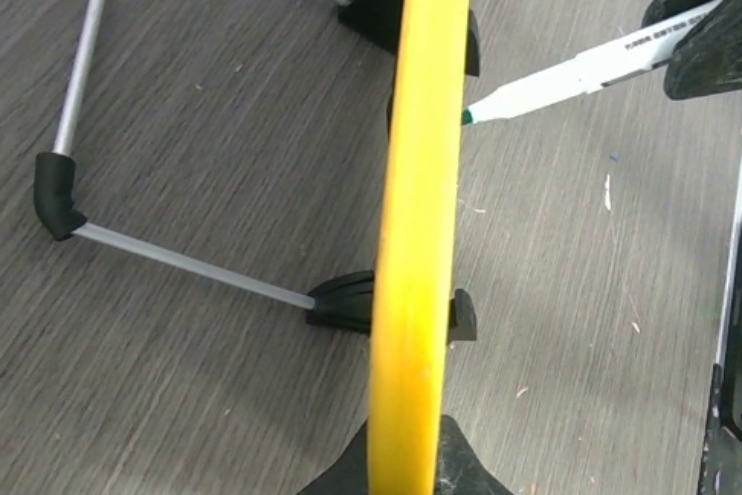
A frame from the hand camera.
Input: teleop check: sideways distance from claw to the marker seen at (637, 52), in cm? Number only. Count right as positive.
Output: +5.4
Input: how far do I still have to push forward to be even with the marker seen at (637, 52)
Use cm. Number only.
Output: 7.0
